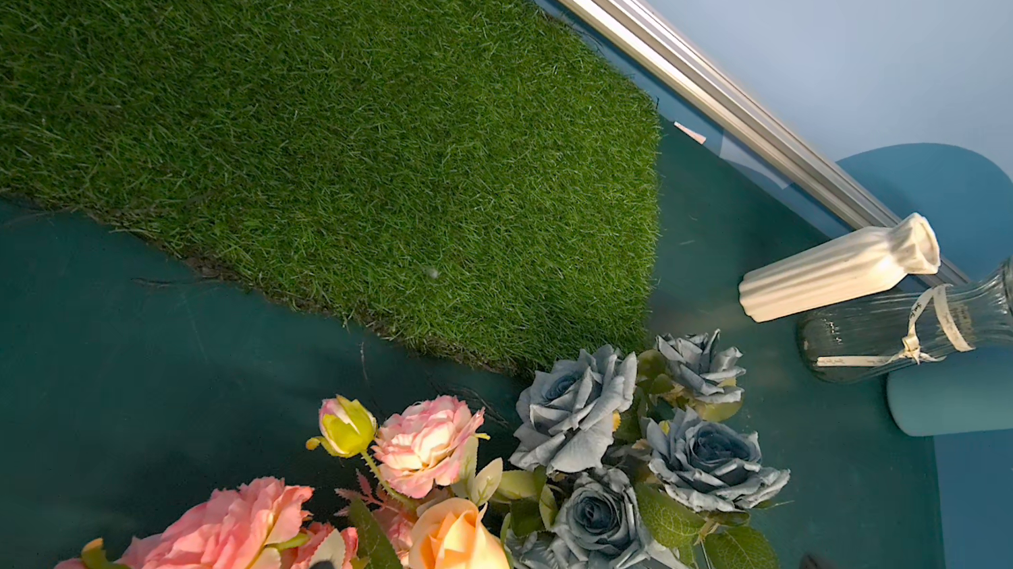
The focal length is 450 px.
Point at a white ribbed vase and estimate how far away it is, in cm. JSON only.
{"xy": [857, 266], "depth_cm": 41.7}
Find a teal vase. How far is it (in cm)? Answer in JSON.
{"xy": [988, 390], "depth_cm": 55.6}
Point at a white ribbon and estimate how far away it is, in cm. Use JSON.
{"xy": [934, 297], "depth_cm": 46.0}
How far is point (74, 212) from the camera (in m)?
0.242
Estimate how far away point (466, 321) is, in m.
0.336
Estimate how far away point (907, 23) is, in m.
0.409
